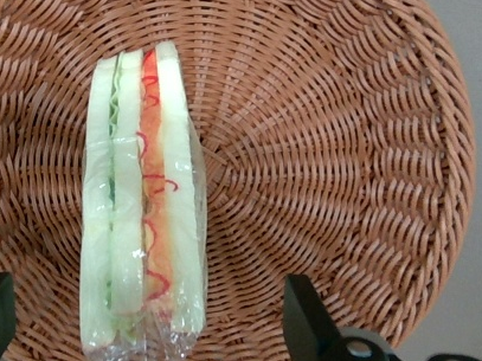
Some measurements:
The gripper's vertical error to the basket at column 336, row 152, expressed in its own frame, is 0.022 meters up.
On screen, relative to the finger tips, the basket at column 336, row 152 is higher.
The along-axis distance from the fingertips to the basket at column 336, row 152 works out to 0.121 meters.
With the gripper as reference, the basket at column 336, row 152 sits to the right.
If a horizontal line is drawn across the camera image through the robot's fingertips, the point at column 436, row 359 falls below it.
